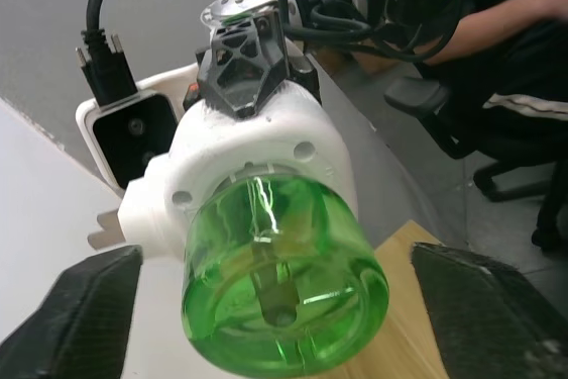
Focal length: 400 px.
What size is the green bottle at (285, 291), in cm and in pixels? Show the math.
Real size ≈ 5.2 cm
Endpoints: (285, 175), (285, 377)
Size in pixels = 377 - 175 = 202 px
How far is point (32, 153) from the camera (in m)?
0.638
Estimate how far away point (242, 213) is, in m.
0.097
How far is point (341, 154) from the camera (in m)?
0.116
